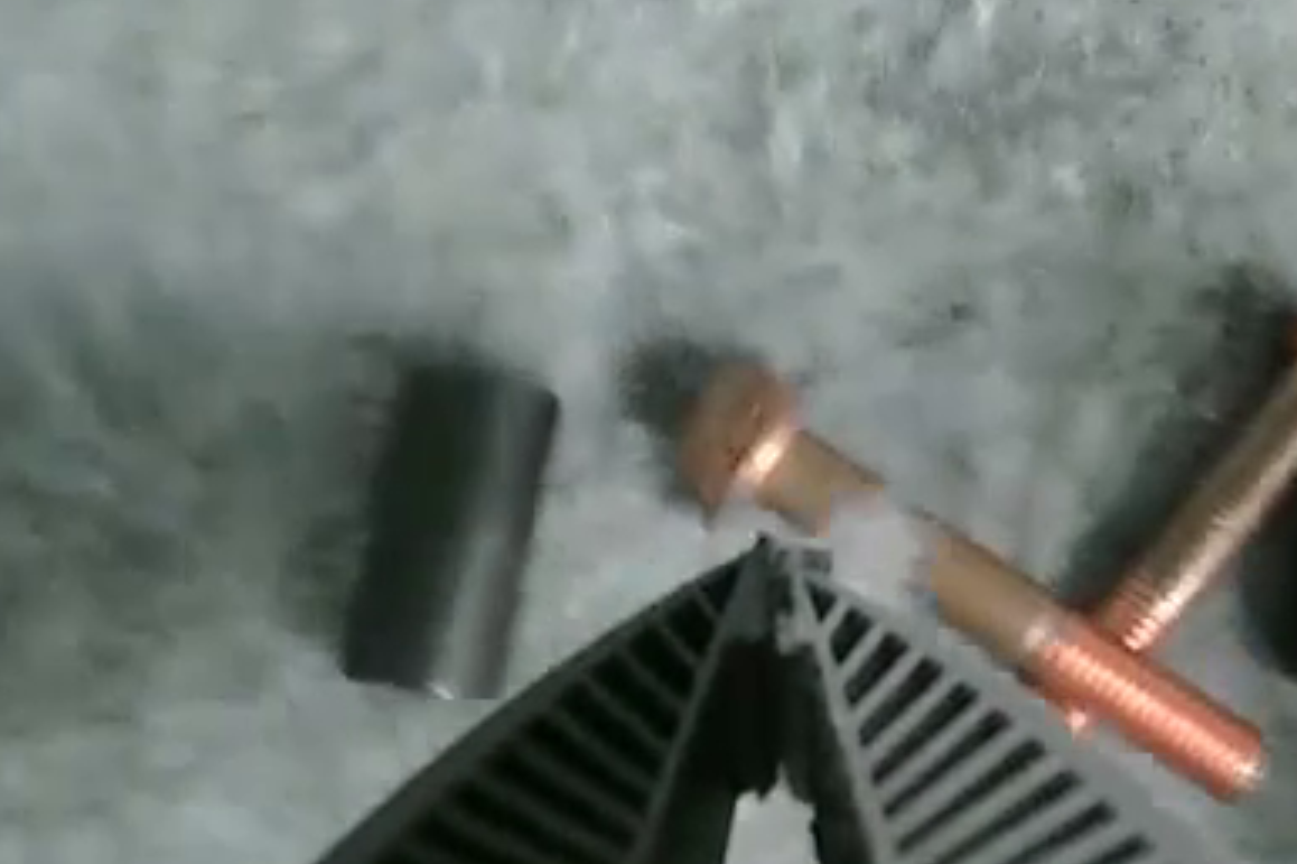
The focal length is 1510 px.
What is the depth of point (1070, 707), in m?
0.176
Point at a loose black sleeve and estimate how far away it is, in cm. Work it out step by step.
Location: (441, 526)
Edge pixels: (415, 690), (483, 361)
Size in the image = sqrt((483 - 415)^2 + (690 - 361)^2) = 336 px
True size: about 3.5 cm
Distance from the camera = focal length * true size / size in the image = 1510 * 3.5 / 336 = 15.7 cm
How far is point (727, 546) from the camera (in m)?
0.175
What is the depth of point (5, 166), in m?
0.168
